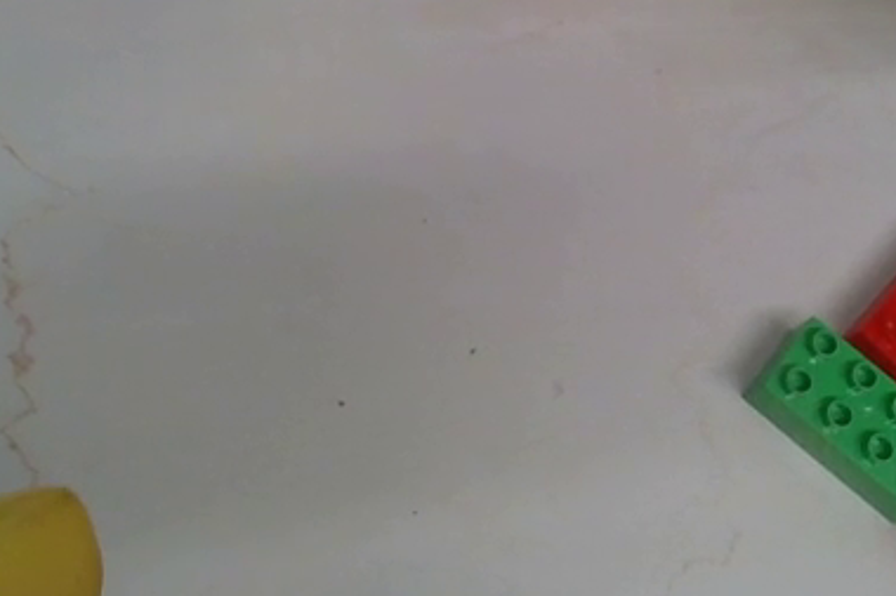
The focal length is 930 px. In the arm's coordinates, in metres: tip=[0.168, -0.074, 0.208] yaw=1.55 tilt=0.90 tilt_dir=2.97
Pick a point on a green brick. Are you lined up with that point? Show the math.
Green brick: at (859, 418)
Spot straight below the gripper: (435, 590)
Gap right in the image ≈ 0.130 m
Gap up in the image ≈ 0.049 m
Image right, in the arm's axes = (cos(yaw), sin(yaw)) = (cos(1.55), sin(1.55)) = (0.021, 1.000)
Image up, in the arm's axes = (-sin(yaw), cos(yaw)) = (-1.000, 0.021)
Move = gap right × image right + gap up × image up = 0.130 × (0.021, 1.000) + 0.049 × (-1.000, 0.021) = (-0.046, 0.131) m
Goal = tip + move = (0.168, -0.074) + (-0.046, 0.131) = (0.122, 0.057) m
Length of the move = √((-0.046)² + 0.131²) = 0.139 m
Lined up (within 0.02 m)? 0.139 ≥ 0.02, so no
